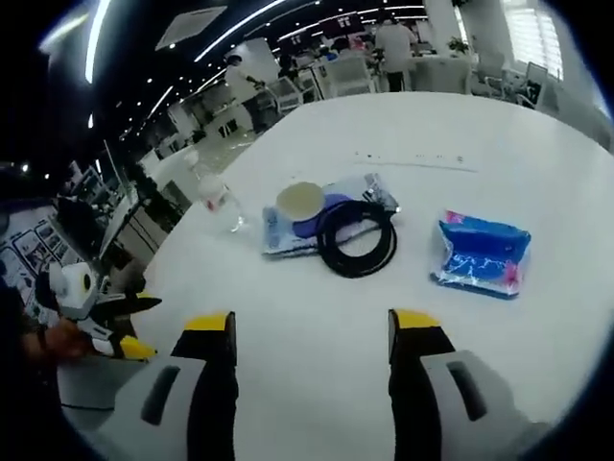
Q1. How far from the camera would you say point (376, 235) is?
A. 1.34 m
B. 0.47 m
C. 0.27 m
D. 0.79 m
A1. C

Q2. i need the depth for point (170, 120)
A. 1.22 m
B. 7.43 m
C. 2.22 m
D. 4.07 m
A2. D

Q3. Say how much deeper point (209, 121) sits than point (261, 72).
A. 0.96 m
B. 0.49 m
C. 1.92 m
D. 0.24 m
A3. C

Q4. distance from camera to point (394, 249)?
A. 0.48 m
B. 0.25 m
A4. B

